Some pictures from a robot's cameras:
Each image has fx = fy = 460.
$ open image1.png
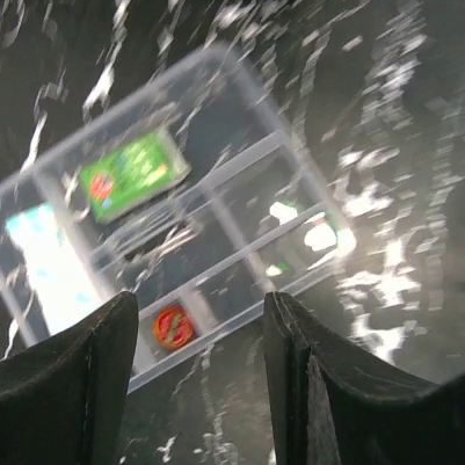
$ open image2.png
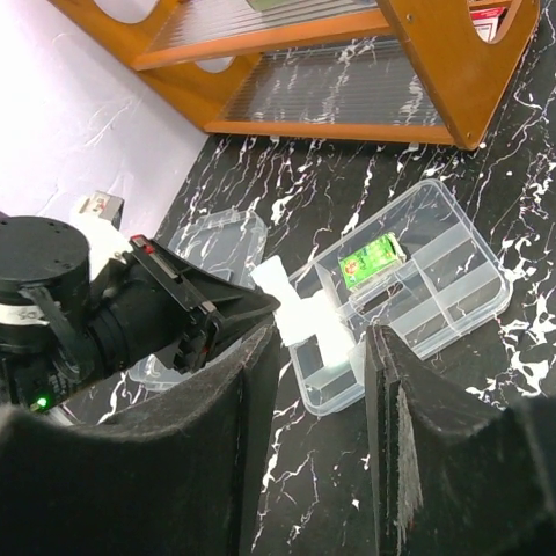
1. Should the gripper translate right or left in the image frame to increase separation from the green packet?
Left
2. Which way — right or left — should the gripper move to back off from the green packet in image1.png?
Right
